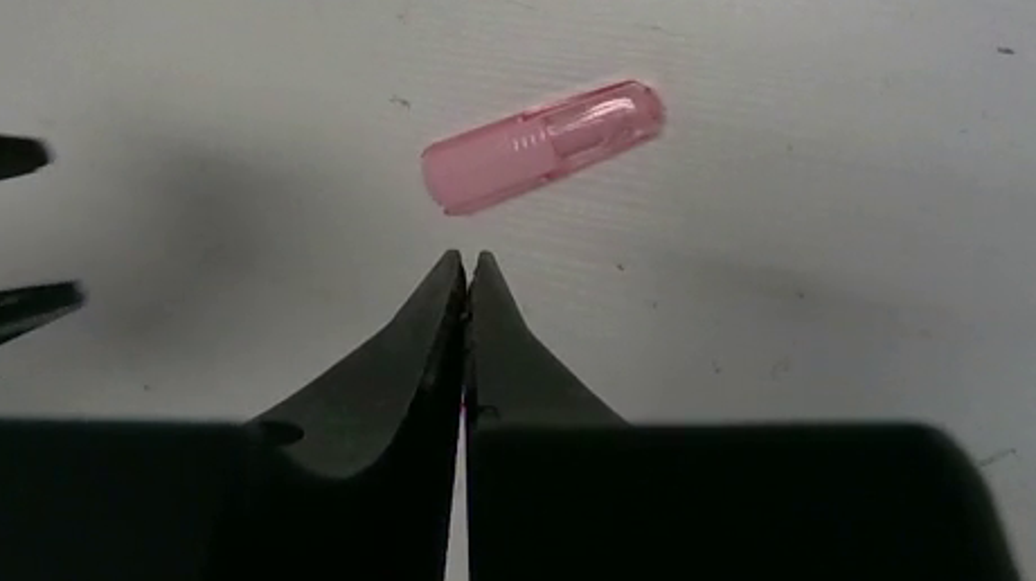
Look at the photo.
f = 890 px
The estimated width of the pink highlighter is 2.6 cm.
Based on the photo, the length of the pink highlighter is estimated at 8.9 cm.
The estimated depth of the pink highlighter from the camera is 31.1 cm.
